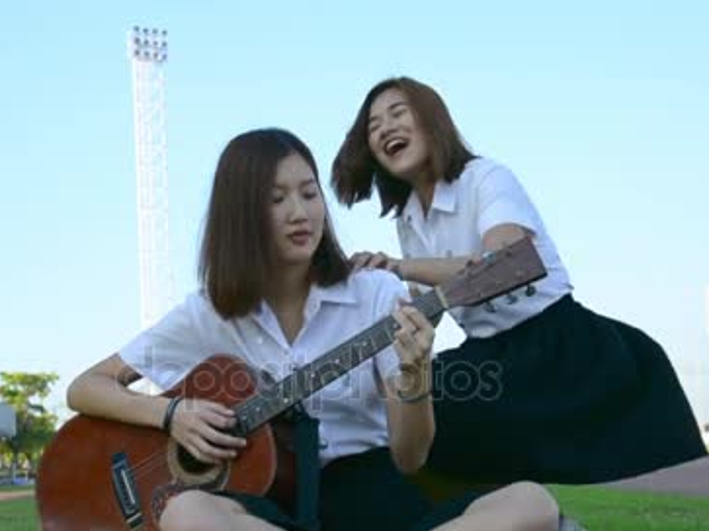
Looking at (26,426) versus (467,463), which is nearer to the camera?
(467,463)

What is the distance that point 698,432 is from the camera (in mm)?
3372

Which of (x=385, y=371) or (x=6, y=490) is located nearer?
(x=385, y=371)

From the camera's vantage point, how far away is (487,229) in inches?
131

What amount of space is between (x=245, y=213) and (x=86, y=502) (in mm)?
956

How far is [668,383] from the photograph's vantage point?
3413mm

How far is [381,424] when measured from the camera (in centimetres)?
301

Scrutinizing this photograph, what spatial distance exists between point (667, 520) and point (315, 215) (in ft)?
19.8

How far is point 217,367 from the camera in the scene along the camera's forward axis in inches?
120

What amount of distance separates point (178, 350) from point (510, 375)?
0.92m

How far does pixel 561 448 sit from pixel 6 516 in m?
10.0

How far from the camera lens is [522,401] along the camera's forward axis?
10.8ft

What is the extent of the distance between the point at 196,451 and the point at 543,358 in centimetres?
103

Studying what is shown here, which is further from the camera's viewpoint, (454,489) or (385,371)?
(454,489)

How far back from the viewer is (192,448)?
9.66ft

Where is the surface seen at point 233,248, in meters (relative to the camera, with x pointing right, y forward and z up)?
(-0.31, 3.01, 0.04)

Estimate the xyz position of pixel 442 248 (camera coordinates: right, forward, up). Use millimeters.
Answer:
(266, 3587, 50)

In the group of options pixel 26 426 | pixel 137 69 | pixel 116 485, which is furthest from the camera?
pixel 26 426

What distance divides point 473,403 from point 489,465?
179 mm

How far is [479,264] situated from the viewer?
284 centimetres

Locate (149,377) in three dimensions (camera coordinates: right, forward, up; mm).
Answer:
(-569, 3262, -312)

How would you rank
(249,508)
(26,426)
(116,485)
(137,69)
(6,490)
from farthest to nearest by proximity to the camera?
1. (26,426)
2. (137,69)
3. (6,490)
4. (116,485)
5. (249,508)

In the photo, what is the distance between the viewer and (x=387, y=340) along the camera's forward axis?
278 cm
